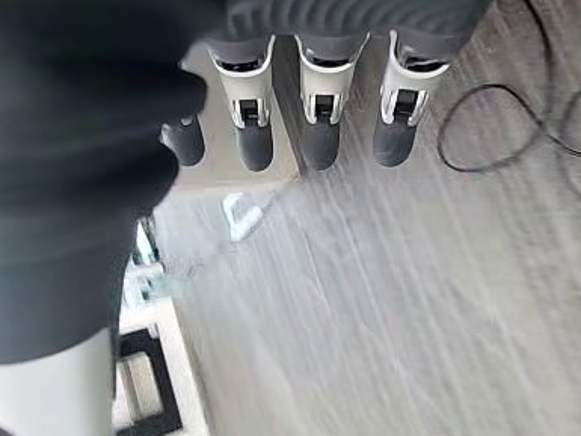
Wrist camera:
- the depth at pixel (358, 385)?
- 1.135 m
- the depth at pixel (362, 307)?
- 1.078 m
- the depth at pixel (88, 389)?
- 0.226 m
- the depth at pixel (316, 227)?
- 1.179 m
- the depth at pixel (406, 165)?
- 0.904 m
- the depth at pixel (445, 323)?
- 0.881 m
